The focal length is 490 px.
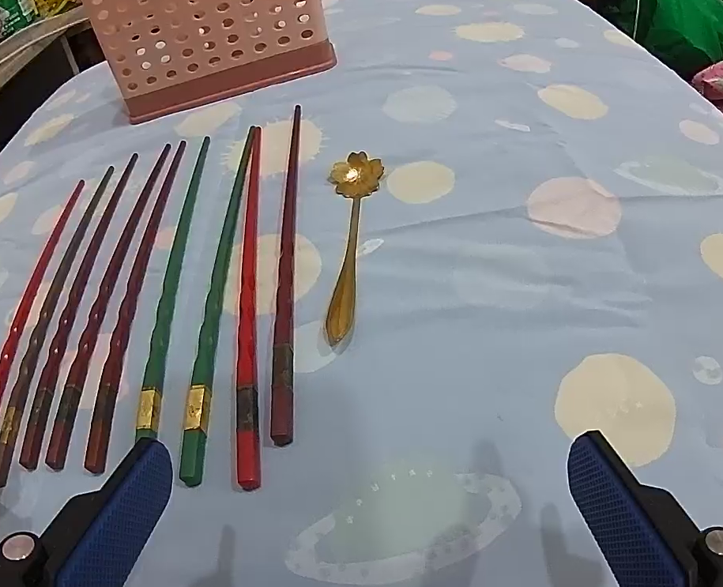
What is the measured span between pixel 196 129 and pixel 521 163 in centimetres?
22.9

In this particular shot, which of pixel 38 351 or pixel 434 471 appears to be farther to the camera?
pixel 38 351

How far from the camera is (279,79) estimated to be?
35.9 centimetres

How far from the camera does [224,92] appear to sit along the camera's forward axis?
361 mm

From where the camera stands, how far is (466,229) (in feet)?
0.73

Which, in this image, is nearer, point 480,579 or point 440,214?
point 480,579

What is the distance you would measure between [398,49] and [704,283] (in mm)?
303

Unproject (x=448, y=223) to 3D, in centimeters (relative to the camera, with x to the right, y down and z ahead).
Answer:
(4.1, -3.3, 22.7)

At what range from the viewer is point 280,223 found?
24.6cm

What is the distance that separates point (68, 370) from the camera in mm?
204

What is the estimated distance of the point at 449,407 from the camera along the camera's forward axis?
167 millimetres

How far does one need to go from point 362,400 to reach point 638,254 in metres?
0.14

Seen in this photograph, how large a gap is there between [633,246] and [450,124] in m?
0.14

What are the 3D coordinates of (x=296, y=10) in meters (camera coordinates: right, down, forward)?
(-0.050, -0.216, 0.327)

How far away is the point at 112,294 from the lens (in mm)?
233

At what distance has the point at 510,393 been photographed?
0.545 ft

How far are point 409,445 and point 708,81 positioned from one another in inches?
39.47

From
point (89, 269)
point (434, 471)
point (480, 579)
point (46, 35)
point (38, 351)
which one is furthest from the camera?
point (46, 35)

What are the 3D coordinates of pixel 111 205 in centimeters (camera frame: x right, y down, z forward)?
(-16.1, -5.7, 28.4)

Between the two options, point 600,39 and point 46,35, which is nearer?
point 600,39

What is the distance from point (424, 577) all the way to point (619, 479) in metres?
0.07

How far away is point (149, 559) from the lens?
0.14 metres

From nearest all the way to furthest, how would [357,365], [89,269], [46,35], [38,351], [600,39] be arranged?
1. [357,365]
2. [38,351]
3. [89,269]
4. [600,39]
5. [46,35]
